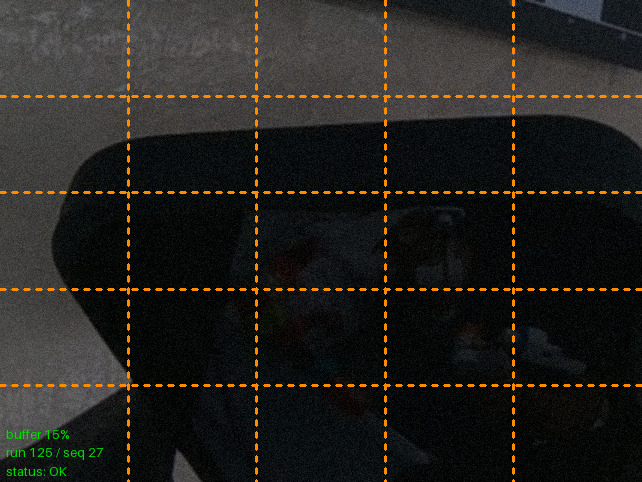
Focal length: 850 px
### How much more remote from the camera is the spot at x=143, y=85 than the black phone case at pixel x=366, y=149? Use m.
0.189 m

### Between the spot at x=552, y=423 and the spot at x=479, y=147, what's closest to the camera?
The spot at x=479, y=147

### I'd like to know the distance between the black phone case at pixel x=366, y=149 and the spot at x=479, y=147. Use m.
0.013 m

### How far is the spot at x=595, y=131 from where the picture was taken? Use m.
0.091 m

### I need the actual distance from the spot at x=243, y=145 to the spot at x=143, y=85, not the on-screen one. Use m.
0.195 m

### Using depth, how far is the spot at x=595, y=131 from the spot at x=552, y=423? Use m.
0.051 m

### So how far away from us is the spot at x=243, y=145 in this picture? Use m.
0.099 m

